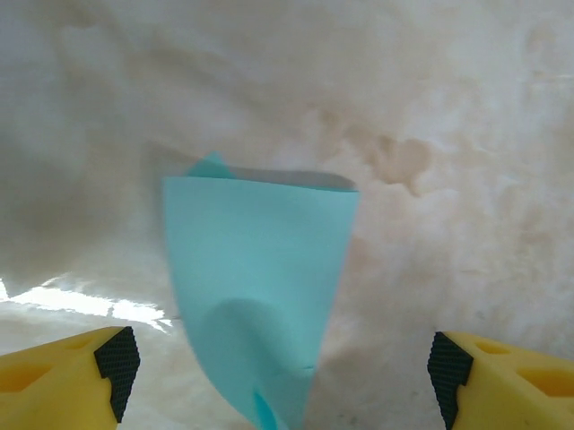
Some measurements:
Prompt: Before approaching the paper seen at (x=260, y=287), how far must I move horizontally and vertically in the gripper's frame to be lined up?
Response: left 1.0 cm, down 2.5 cm

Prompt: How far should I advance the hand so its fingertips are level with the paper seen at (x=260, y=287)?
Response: roughly 5.9 cm

